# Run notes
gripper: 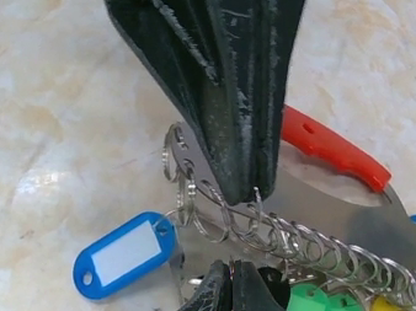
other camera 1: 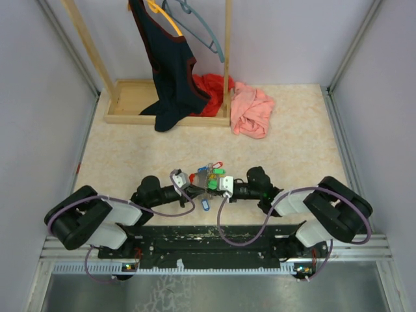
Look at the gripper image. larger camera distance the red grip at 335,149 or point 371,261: The red grip at 335,149.
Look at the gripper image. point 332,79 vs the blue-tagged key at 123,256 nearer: The blue-tagged key at 123,256.
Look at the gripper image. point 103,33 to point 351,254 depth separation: 7.2 centimetres.
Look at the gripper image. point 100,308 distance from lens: 19.4 centimetres.
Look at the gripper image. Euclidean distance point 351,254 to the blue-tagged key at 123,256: 9.3 centimetres.
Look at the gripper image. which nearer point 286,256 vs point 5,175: Point 286,256.
